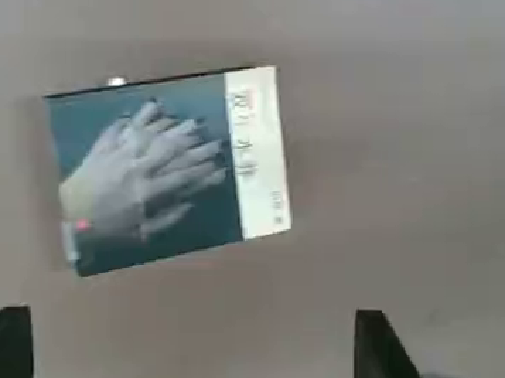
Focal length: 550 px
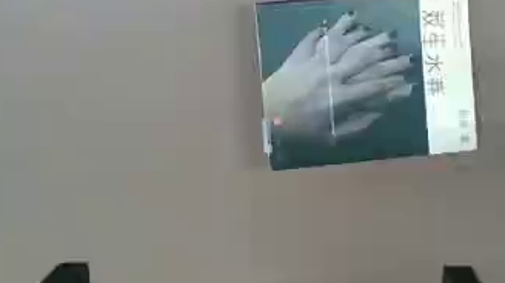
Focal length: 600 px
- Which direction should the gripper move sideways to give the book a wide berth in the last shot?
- Left.
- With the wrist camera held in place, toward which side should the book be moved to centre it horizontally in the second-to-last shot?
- Right.
